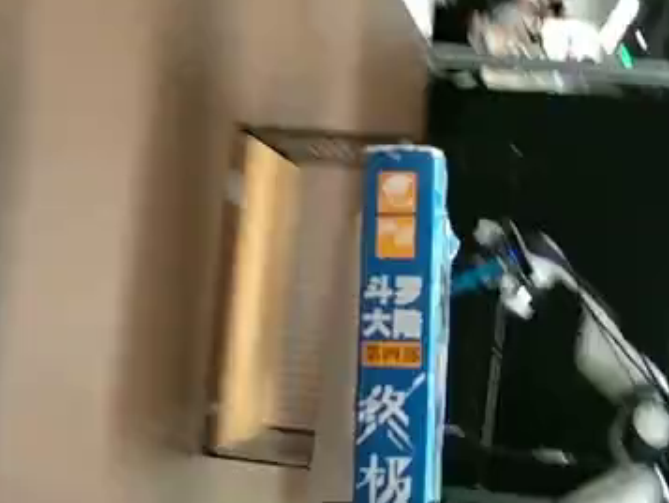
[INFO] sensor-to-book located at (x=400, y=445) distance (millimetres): 132
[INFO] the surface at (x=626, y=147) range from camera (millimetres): 1751
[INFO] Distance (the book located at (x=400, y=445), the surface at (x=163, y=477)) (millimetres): 497
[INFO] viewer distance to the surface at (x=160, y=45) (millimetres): 526
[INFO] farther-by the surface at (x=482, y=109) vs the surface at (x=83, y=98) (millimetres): 1384
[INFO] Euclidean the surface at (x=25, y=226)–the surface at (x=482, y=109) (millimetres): 1561
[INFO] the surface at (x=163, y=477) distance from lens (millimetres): 584
